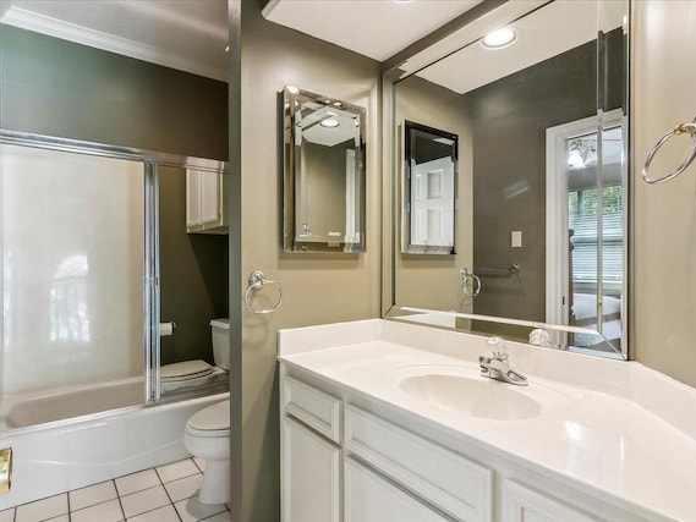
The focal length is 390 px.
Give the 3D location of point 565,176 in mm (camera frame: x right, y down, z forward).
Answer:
(715, -278, 1329)

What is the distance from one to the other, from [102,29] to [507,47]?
2.35 metres

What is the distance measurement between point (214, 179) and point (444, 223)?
1713 mm

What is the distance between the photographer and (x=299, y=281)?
1.66 meters

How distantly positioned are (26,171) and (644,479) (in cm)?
326

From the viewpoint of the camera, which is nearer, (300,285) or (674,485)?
(674,485)

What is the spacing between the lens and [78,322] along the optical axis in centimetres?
267

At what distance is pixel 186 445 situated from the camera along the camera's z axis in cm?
192

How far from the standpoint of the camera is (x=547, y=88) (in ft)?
4.56

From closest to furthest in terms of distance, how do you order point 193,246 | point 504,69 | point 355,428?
point 355,428
point 504,69
point 193,246

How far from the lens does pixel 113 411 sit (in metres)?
2.24

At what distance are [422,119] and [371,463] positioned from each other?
1445mm

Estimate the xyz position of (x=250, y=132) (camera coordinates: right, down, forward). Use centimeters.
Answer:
(-39, -51, 154)

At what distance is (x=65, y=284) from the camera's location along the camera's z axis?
261 centimetres

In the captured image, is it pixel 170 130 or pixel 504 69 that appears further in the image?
pixel 170 130

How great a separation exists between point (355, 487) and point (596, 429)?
0.69m

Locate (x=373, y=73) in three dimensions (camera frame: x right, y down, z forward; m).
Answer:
(0.12, -0.90, 1.91)

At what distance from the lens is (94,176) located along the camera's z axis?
2.70 meters

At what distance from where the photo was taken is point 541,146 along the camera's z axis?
140 cm

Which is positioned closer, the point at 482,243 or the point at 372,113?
the point at 482,243

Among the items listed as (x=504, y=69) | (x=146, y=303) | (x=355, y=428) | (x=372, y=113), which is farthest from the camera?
(x=146, y=303)

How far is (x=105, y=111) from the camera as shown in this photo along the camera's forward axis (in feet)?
8.09

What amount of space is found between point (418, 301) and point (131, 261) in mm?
2147
